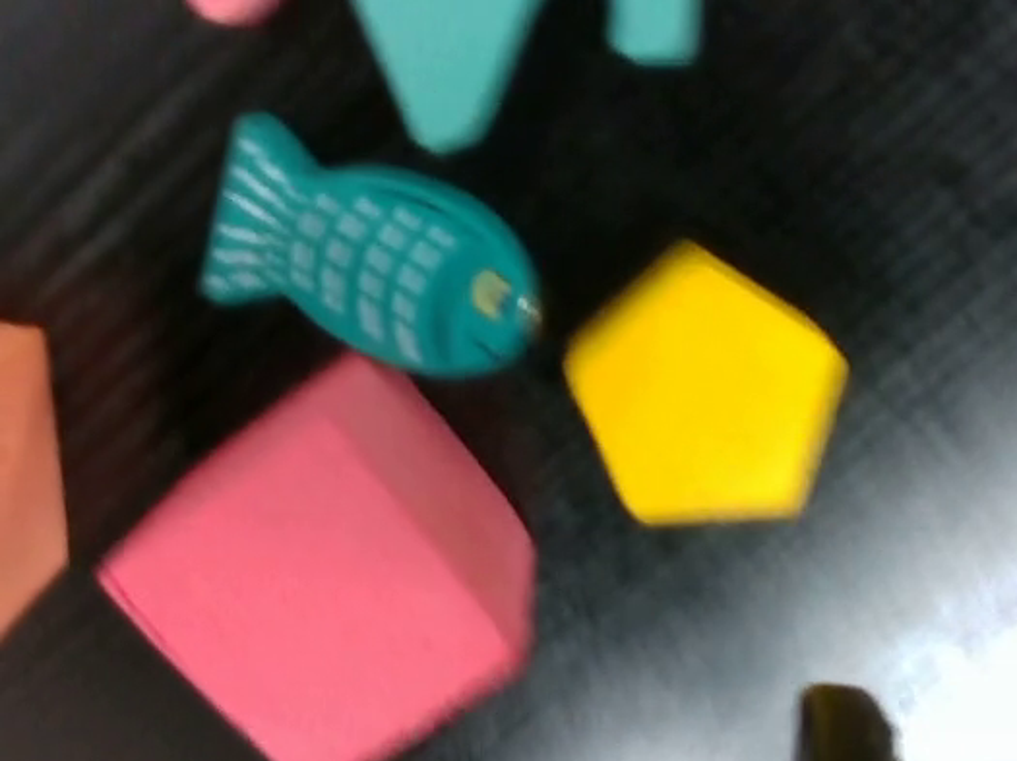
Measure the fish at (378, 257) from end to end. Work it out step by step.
Physical span ~ 4.2 cm
Edge pixels: (218, 201), (540, 314)
Apparent span = sqrt((540 - 218)**2 + (314 - 201)**2) = 341 px
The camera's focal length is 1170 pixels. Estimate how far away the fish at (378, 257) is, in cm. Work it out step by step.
Distance = focal length * physical span / apparent span = 1170 * 4.2 / 341 = 14.4 cm
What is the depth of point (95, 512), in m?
0.170
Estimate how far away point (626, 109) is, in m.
0.151
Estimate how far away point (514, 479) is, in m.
0.166
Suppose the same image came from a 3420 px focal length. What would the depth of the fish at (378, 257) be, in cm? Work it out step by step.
Distance = focal length * physical span / apparent span = 3420 * 4.2 / 341 = 42.1 cm
